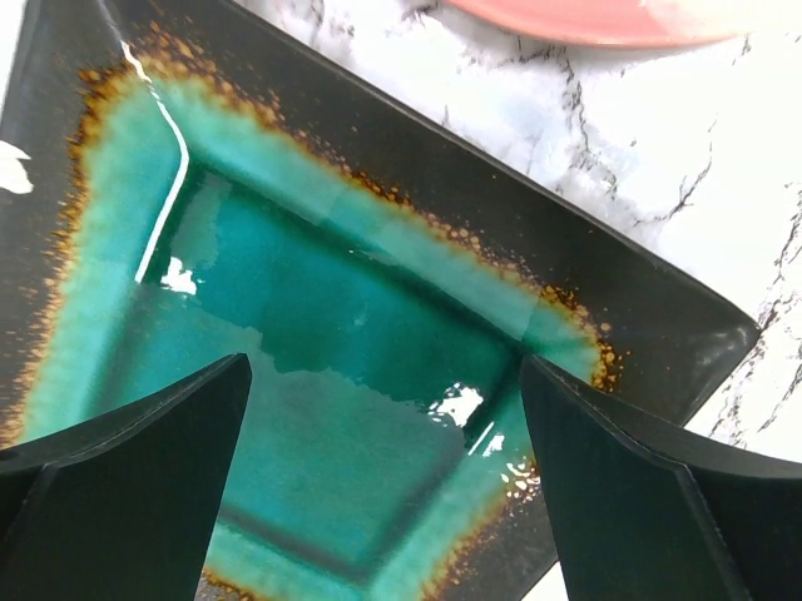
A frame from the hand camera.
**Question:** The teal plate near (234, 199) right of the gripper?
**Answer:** Nope

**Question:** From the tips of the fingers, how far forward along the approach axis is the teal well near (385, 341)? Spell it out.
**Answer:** One centimetre

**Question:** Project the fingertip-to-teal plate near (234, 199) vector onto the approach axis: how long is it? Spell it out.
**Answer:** Four centimetres

